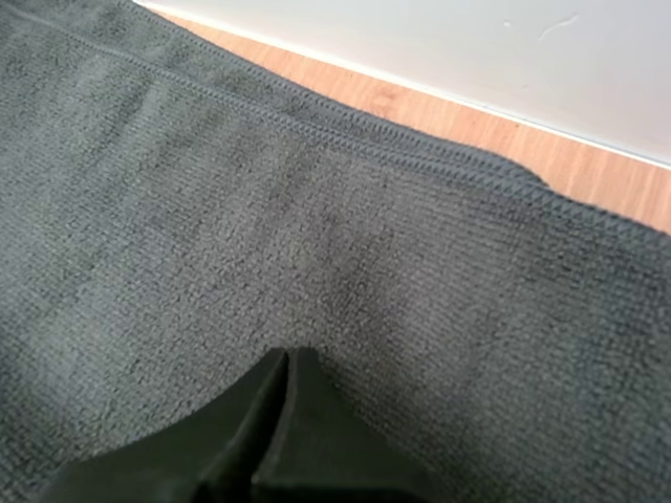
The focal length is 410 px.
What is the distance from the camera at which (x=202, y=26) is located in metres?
0.168

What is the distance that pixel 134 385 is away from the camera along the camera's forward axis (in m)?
0.121

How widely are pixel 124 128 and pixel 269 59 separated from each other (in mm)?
65

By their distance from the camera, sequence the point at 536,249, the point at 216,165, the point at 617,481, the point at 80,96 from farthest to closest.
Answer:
the point at 80,96, the point at 216,165, the point at 536,249, the point at 617,481

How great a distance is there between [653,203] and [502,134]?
48 mm

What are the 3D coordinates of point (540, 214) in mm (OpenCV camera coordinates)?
(59, -12, 119)

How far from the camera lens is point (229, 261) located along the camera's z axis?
13.0 centimetres

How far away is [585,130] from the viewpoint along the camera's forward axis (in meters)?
0.129

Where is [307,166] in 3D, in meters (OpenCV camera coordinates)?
(-0.011, -0.031, 0.139)

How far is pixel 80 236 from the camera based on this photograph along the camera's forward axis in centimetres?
14.8

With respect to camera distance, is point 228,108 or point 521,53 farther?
point 228,108

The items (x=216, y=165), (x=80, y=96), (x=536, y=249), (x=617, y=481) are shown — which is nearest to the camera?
(x=617, y=481)

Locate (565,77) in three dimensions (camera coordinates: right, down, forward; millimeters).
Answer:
(66, -52, 117)

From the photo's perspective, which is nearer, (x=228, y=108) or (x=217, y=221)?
(x=217, y=221)

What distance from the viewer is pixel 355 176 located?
134mm

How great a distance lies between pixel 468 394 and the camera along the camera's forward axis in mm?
106

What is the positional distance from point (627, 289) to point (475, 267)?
0.130 feet

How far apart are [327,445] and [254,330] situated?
0.064 metres

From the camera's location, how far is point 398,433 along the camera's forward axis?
0.106 meters

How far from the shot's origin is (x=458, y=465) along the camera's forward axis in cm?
10.1

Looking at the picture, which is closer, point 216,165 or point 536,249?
point 536,249

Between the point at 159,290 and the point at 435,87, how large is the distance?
0.383 ft

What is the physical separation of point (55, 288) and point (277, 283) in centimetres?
8.0
